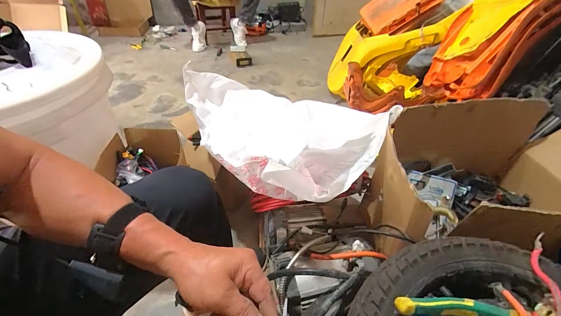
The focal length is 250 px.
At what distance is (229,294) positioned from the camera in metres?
0.257

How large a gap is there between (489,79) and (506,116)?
17.66 inches

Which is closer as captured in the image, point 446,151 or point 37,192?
point 37,192

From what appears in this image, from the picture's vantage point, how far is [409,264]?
1.036ft

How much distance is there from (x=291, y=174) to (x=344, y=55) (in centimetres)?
114.6

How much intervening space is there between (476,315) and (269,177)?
0.393 meters

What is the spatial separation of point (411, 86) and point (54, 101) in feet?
4.550

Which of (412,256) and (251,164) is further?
(251,164)

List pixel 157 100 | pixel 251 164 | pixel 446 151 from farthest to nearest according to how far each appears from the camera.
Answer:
1. pixel 157 100
2. pixel 446 151
3. pixel 251 164

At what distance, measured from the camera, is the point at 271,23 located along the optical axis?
247.5cm

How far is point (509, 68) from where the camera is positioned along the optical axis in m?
0.971

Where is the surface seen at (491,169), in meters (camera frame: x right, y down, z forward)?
(0.628, 0.033, 0.758)

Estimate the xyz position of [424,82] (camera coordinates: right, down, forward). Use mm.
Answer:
(726, -382, 1280)

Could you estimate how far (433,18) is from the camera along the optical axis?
1235mm

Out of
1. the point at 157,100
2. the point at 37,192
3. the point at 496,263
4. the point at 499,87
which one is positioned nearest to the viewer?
the point at 37,192

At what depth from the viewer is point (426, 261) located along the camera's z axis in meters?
0.319

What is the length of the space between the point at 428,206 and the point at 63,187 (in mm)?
500

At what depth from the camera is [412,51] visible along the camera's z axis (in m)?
1.268

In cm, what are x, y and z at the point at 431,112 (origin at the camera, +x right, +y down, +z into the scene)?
(37.4, -11.3, 63.0)

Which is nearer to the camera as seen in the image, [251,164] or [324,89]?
[251,164]

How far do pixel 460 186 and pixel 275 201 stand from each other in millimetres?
569

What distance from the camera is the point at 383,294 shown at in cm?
29.4

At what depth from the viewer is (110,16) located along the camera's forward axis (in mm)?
2178
